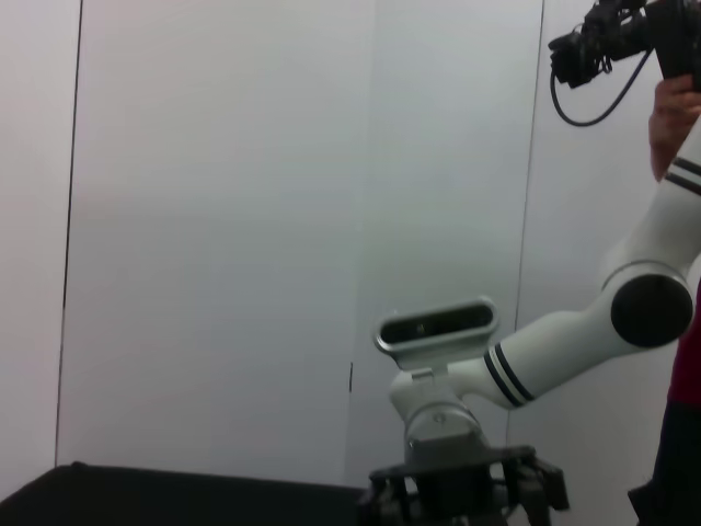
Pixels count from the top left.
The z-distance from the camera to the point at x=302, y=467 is 88 centimeters.
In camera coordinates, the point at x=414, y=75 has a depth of 87 centimeters.
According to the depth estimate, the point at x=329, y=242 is 86 centimeters from the camera.
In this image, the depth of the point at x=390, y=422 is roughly 89 centimeters.
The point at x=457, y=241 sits 89 centimeters from the camera.
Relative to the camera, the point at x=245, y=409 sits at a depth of 86 centimeters.
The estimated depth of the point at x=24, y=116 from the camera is 74 centimeters.
